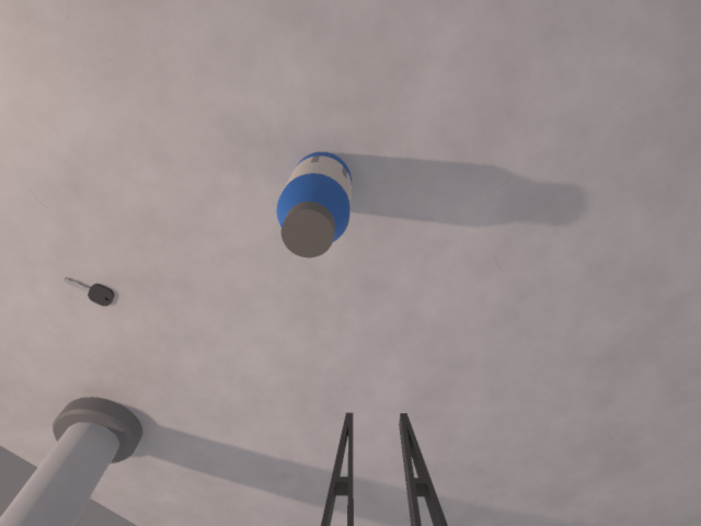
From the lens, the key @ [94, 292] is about 37 cm away.
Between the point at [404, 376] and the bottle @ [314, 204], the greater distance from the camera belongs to the point at [404, 376].
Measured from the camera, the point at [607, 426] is 44 cm away.
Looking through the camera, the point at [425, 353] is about 40 cm away.
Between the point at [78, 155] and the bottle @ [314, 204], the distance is 22 cm.
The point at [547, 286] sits 36 cm from the camera.
